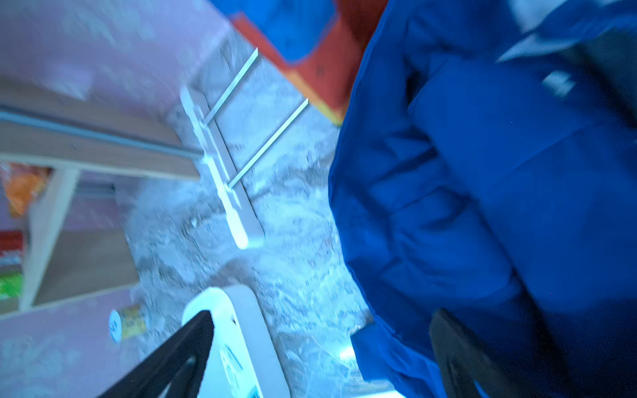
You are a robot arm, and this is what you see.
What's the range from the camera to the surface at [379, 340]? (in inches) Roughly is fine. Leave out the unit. 11
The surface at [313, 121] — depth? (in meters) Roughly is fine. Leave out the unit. 0.38
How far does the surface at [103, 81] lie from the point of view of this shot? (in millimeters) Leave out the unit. 531
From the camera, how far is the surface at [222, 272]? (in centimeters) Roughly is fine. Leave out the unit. 47
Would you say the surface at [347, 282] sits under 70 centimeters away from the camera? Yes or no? Yes
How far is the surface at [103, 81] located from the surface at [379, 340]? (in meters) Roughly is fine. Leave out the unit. 0.77
